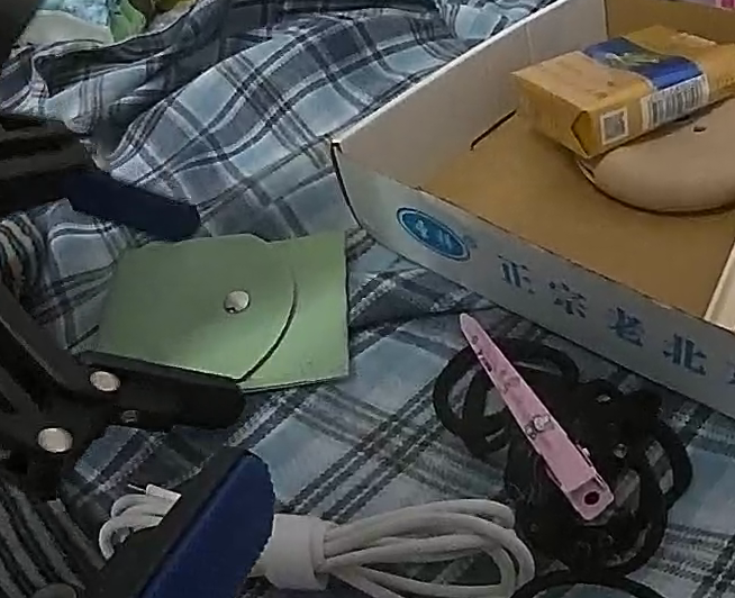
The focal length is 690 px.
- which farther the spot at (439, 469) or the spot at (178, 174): The spot at (178, 174)
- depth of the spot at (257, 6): 0.419 m
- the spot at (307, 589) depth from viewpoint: 0.157 m
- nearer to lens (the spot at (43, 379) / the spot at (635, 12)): The spot at (43, 379)
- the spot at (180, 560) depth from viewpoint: 0.086 m
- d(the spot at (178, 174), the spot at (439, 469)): 0.208 m
